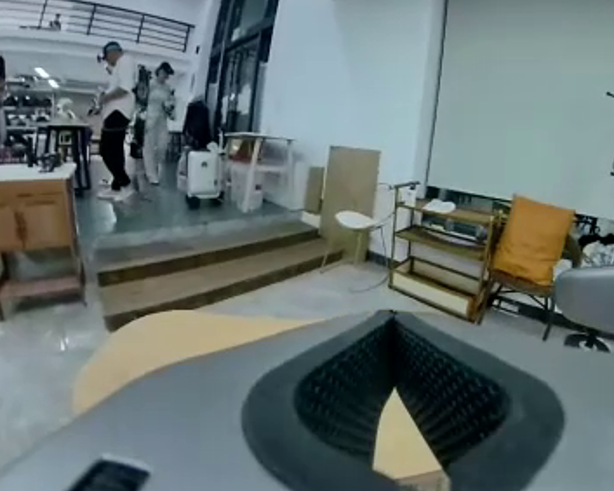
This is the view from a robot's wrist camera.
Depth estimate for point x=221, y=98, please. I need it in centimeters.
It's about 469.0 centimeters away.
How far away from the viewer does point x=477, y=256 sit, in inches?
Roughly 54.0 inches from the viewpoint.
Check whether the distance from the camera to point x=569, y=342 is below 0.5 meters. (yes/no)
no
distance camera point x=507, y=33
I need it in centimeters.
Estimated at 113.9 centimeters.
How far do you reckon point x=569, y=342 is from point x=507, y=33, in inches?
Roughly 88.8 inches in a straight line.
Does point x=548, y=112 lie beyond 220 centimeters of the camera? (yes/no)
no
